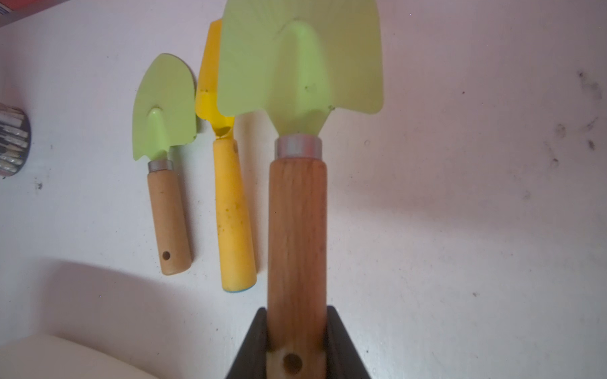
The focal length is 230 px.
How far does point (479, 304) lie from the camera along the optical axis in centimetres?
13.5

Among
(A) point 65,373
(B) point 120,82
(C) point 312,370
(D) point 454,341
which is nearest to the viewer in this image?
(C) point 312,370

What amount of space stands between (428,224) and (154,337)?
0.809ft

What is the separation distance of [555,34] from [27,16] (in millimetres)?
543

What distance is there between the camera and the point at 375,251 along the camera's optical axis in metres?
0.15

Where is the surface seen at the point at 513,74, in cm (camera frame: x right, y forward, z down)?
(12.1, 13.6, -6.2)

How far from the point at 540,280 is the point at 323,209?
13.9 cm

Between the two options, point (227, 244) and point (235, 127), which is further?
point (235, 127)

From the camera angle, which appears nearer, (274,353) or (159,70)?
(274,353)

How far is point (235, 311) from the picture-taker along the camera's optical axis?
0.588ft

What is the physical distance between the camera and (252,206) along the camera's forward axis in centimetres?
17.9

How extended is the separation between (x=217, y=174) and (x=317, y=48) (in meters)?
0.10

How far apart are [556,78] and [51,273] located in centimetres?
46.7

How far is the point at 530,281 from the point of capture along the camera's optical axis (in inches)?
5.10

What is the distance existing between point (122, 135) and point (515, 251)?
0.33 metres

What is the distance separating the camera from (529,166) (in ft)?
0.43

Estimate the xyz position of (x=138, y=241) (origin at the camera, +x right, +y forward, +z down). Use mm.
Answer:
(-160, 211, 46)

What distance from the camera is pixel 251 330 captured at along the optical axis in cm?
7.9

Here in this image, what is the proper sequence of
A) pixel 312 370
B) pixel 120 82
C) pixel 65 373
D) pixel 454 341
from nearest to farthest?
pixel 312 370 → pixel 454 341 → pixel 65 373 → pixel 120 82

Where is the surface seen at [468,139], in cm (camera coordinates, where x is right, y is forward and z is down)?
(9.9, 14.0, -2.8)

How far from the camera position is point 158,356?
0.649 feet

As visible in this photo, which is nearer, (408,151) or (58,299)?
(408,151)

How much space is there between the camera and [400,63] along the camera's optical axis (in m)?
0.15
